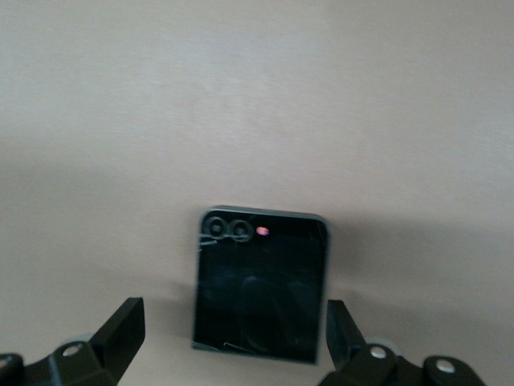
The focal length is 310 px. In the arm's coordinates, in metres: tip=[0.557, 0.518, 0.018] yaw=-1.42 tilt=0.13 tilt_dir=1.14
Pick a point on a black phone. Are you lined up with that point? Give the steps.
Black phone: pixel (263, 257)
Spot straight below the gripper: (241, 301)
Offset right in the picture ≈ 0.013 m
Offset up in the picture ≈ 0.024 m
Picture right, in the arm's axes = (cos(yaw), sin(yaw)) = (cos(-1.42), sin(-1.42)) = (0.150, -0.989)
Picture up, in the arm's axes = (-sin(yaw), cos(yaw)) = (0.989, 0.150)
Move = offset right × picture right + offset up × picture up = 0.013 × (0.150, -0.989) + 0.024 × (0.989, 0.150) = (0.026, -0.009) m
Target = tip + move = (0.557, 0.518) + (0.026, -0.009) = (0.583, 0.509) m
Distance to move = √(0.026² + (-0.009)²) = 0.028 m
Lined up (within 0.02 m)? 0.028 ≥ 0.02, so no
